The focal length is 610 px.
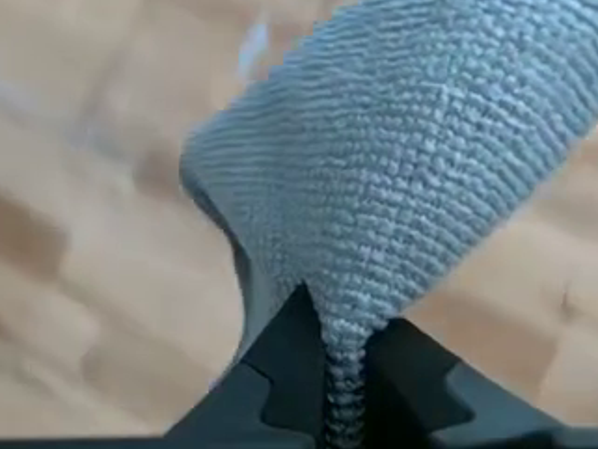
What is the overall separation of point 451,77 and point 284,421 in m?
0.060

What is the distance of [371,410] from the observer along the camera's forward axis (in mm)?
78

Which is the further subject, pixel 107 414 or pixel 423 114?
pixel 107 414

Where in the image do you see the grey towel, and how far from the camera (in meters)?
[455, 151], 0.093 meters

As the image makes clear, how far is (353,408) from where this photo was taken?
0.086 m

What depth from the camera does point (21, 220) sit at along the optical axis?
0.413 metres

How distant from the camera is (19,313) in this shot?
0.400 m

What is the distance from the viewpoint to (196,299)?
38.9 cm

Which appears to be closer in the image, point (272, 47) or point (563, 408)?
point (563, 408)

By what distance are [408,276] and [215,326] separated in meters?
0.306

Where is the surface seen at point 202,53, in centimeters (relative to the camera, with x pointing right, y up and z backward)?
(-6.9, 12.2, -42.2)

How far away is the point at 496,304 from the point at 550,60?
0.964 ft

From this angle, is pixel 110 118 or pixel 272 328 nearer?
pixel 272 328

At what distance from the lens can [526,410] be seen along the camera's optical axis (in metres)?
0.063

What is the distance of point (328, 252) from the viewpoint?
9.6 centimetres

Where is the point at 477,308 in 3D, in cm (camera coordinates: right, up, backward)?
(10.8, -5.0, -36.9)

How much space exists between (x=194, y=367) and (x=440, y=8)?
0.321 m

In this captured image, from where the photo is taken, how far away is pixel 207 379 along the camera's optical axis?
379 mm
